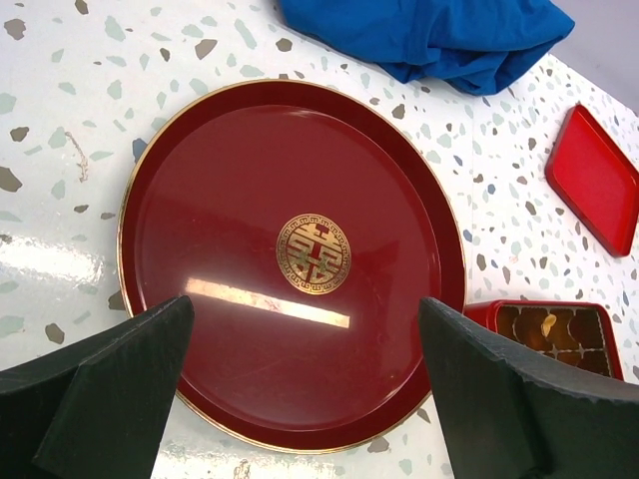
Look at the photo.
**Holding the gripper in place, would the dark red plate at (x=281, y=207) need a rightward shift to come in line with it? True or false?**
True.

**is the gold emblem farther than 0.31 metres from the gripper fingertips, measured straight-line? True or false?**
False.

